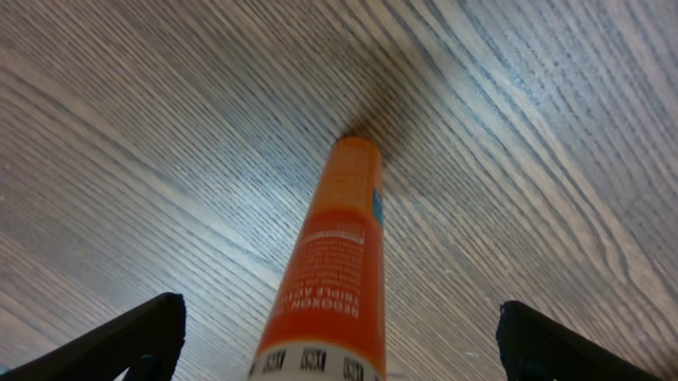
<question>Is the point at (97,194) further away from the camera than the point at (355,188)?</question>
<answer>yes</answer>
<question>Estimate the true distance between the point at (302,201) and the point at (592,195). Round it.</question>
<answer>15 cm</answer>
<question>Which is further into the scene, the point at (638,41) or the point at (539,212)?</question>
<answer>the point at (539,212)</answer>
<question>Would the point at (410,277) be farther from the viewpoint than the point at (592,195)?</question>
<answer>yes</answer>
